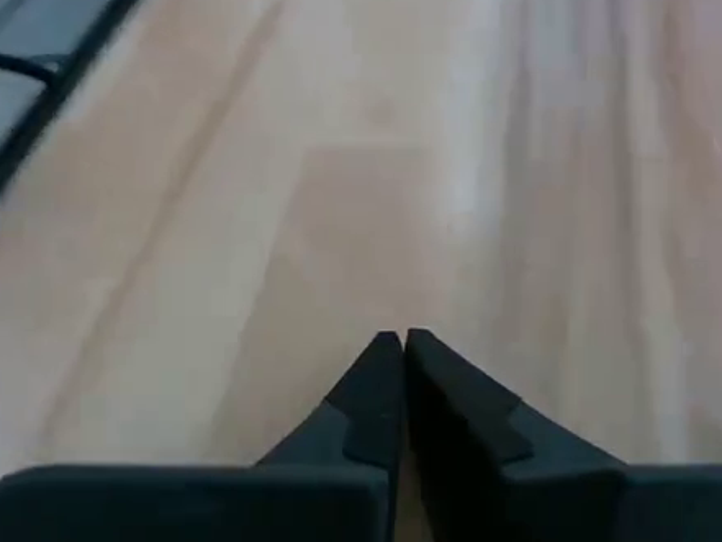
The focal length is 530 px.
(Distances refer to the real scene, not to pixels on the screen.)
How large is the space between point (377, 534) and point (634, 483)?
0.018 m

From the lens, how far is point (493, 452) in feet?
0.198

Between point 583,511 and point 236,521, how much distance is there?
0.026 meters

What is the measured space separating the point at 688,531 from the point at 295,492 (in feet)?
0.091

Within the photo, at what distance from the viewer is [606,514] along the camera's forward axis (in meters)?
0.037

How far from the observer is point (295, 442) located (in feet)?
0.207

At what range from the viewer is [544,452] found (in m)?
0.061

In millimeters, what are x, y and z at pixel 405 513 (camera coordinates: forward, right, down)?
(100, 8, 46)

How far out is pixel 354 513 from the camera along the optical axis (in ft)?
0.118

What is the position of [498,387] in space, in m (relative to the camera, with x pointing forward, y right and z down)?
(0.079, 0.021, 0.017)

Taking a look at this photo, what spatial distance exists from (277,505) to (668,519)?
0.027 m

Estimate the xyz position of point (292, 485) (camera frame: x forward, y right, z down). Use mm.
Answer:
(35, -5, 14)

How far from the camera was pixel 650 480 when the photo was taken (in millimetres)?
35

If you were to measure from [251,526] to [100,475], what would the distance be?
0.011m

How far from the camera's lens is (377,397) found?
0.075 m

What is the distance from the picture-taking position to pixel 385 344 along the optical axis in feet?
0.325

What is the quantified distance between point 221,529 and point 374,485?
11mm

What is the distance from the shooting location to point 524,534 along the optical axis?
5.0 cm
